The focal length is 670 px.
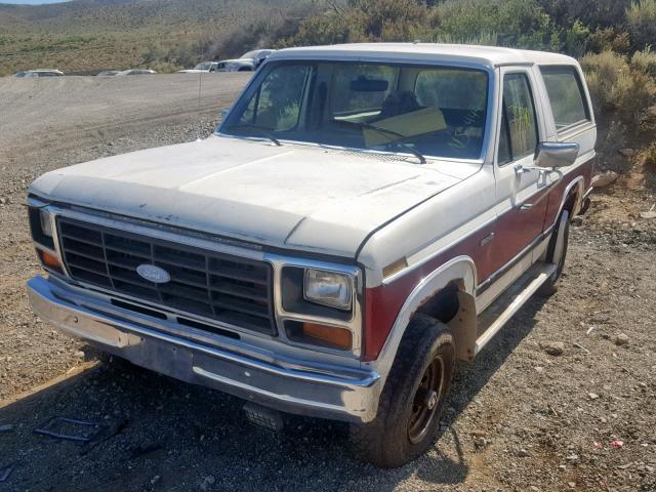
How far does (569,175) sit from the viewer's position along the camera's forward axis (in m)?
5.09

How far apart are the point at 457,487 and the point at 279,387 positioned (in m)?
1.11

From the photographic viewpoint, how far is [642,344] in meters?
4.78

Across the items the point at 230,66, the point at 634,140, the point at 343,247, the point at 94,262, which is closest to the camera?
the point at 343,247

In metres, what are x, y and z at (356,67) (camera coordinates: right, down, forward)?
(0.18, -1.15, 4.31)

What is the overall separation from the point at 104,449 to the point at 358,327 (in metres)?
1.61

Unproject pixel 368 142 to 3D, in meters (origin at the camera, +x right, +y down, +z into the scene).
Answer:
(0.24, -0.62, 4.00)

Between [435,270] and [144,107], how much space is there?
42.1 feet

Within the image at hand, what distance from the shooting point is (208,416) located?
3.66 m

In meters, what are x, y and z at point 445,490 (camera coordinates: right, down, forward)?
(0.55, 1.15, 3.16)

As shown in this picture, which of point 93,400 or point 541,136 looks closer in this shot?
point 93,400

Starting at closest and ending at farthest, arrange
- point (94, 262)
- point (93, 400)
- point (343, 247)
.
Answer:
point (343, 247), point (94, 262), point (93, 400)

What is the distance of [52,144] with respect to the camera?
1085 cm

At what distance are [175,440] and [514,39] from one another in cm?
1348

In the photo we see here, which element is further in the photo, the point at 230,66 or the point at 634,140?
the point at 230,66

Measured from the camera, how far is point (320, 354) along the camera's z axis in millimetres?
2723

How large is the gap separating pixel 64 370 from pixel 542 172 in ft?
10.8

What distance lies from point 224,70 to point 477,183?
77.5 feet

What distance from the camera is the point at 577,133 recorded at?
5.34 metres

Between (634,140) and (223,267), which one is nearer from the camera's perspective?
(223,267)

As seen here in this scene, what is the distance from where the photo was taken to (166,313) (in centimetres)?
303

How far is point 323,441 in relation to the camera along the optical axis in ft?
11.3

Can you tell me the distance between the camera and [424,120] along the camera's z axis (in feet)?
13.2
